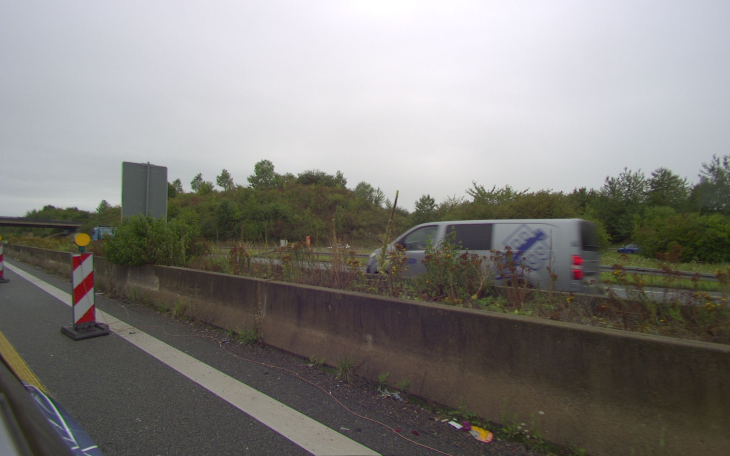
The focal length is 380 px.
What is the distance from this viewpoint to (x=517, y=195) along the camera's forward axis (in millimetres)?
37251

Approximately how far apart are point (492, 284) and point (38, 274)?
1704cm

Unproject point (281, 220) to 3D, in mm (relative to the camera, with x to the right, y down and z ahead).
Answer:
(-14822, -1197, 72741)

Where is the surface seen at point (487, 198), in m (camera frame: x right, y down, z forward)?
(14.10, -3.05, 41.79)

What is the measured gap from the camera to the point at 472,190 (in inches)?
1692

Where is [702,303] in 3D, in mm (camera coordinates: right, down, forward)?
(3114, 673, 3443)

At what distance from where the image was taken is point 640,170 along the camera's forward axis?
208 ft

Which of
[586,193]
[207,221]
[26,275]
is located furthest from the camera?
[586,193]

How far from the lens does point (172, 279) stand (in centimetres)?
732

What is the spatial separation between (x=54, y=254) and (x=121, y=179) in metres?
7.82

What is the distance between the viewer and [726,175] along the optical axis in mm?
45316

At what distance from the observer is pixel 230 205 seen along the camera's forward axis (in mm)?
76916

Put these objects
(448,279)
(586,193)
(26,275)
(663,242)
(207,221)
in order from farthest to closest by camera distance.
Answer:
(586,193) > (207,221) > (26,275) > (663,242) > (448,279)

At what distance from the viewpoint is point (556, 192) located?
110ft

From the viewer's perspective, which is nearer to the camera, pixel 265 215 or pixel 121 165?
pixel 121 165

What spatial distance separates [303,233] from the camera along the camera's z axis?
71.4 meters

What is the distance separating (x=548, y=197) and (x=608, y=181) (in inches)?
1618

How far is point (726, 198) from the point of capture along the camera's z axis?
44.7 m

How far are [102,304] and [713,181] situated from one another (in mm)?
63663

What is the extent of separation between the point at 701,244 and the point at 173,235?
974 centimetres

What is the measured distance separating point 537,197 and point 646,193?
117ft

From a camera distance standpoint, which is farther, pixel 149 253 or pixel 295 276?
pixel 149 253

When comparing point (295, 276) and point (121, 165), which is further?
point (121, 165)
